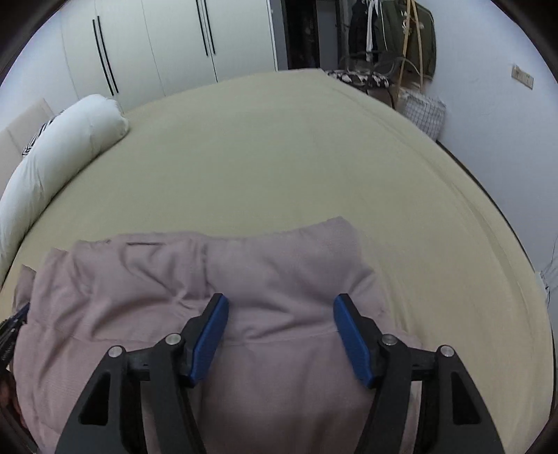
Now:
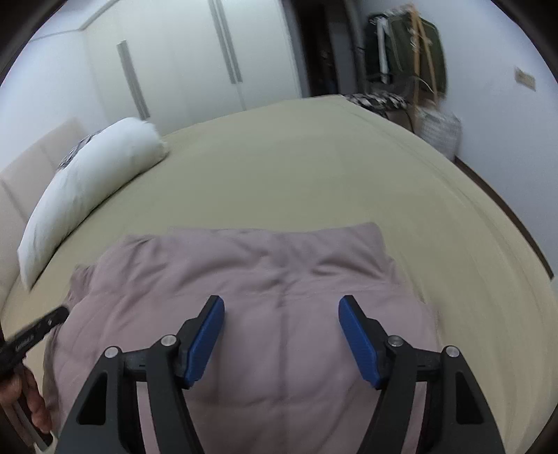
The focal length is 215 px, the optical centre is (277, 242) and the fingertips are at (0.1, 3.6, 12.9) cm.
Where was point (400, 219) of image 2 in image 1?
[380, 213]
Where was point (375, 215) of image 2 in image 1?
[349, 207]
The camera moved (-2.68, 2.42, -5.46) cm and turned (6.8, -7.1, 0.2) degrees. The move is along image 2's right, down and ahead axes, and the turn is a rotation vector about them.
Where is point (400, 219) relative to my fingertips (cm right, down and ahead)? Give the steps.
In image 1: (380, 213)
Lens distortion: noticeable, but triangulation still works here
With the camera's turn undone = (380, 213) rotated by (-6.8, 7.1, -0.2) degrees = (414, 237)
Disparity in y = 237 - 219 = 18 px
Pixels from centre = 237 - 242 = -5 px
Depth = (focal length × move down - pixels from centre × move ahead) / disparity = (215 × 2.42 - (-5) × (-5.46)) / 18 = (520.3 - 27.3) / 18 = 493 / 18 = 27.4 cm
Right of the camera ≈ 18.0 cm
Down from the camera ≈ -3.3 cm
From the fingertips = (right, down, depth) - fingertips = (18.0, -3.3, 27.4) - (0.1, 3.6, 12.9) = (17.9, -6.9, 14.5) cm
Between the fingers? no
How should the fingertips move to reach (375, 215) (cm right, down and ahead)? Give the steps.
In image 1: (349, 207)
Lens distortion: too large to triangulate
Estimated depth ≈ 29.4 cm
Right of the camera ≈ 14.6 cm
Down from the camera ≈ -3.9 cm
From the fingertips = (right, down, depth) - fingertips = (14.6, -3.9, 29.4) - (0.1, 3.6, 12.9) = (14.5, -7.5, 16.5) cm
Between the fingers? no
